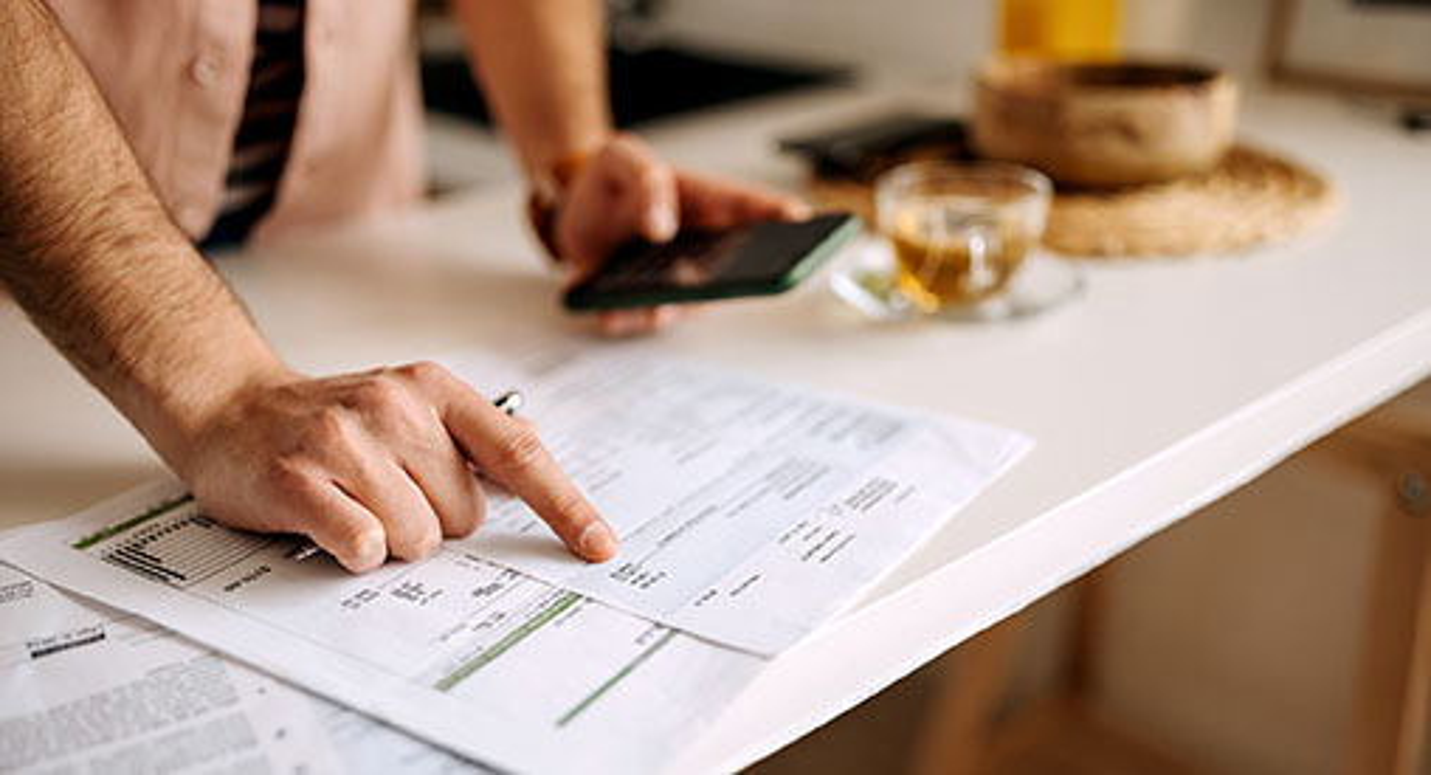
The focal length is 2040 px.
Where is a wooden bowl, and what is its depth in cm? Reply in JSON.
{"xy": [1105, 119], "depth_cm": 124.5}
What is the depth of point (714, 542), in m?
0.883
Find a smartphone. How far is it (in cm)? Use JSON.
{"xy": [714, 263], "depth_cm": 109.0}
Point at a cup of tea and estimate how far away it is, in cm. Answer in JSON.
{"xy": [959, 229], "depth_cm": 114.5}
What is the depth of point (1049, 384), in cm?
102.3
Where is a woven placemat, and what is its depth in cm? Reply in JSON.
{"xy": [1167, 209], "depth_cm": 125.6}
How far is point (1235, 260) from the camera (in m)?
1.186
